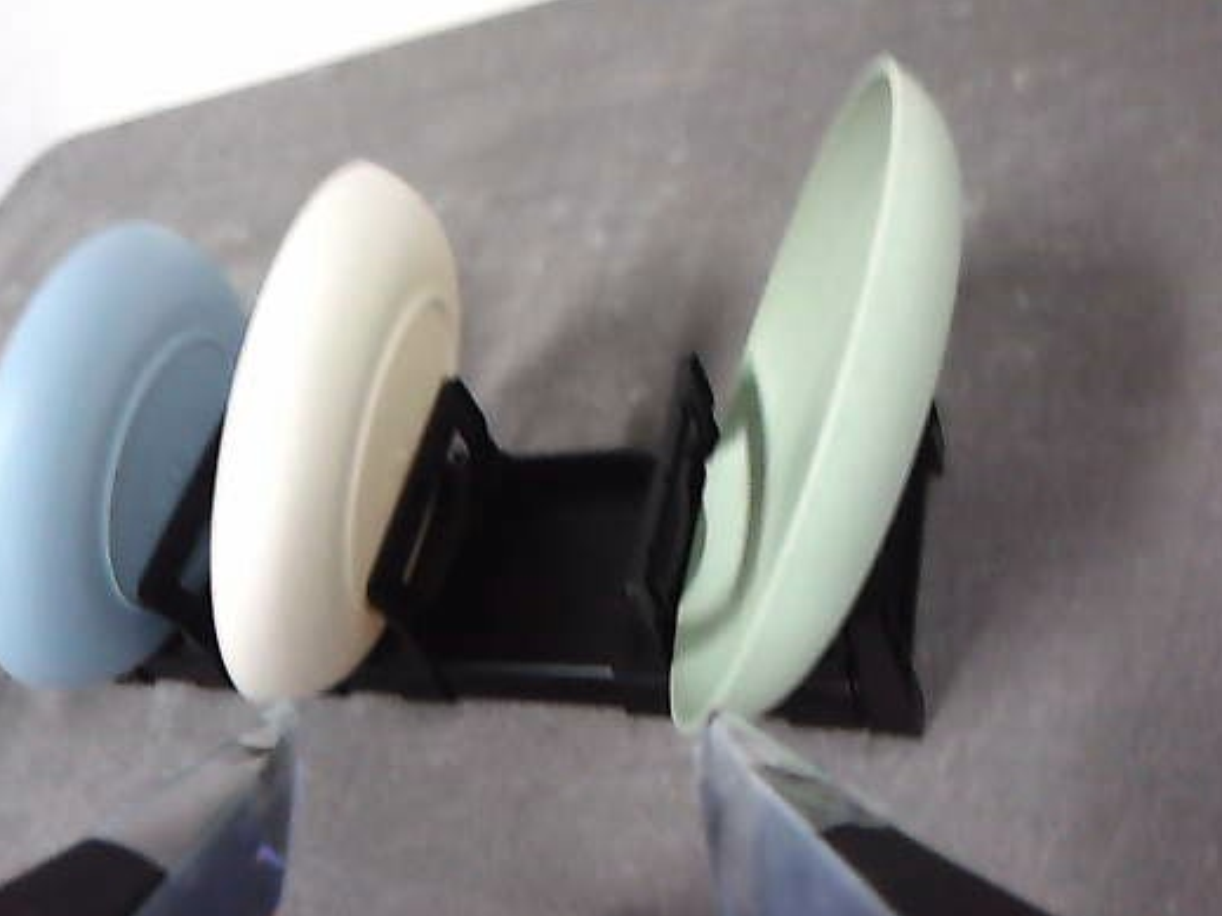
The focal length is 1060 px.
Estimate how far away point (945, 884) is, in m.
0.090
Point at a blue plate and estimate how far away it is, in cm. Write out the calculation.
Location: (95, 458)
Edges: (37, 684), (147, 223)
Apparent span = √((147 - 37)² + (684 - 223)²) = 474 px
Physical span ≈ 18.3 cm
Distance from the camera = focal length × physical span / apparent span = 1060 × 18.3 / 474 = 40.9 cm
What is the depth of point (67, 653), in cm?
41.3
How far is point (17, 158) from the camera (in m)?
1.036
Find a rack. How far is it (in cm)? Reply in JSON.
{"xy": [554, 552], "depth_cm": 45.0}
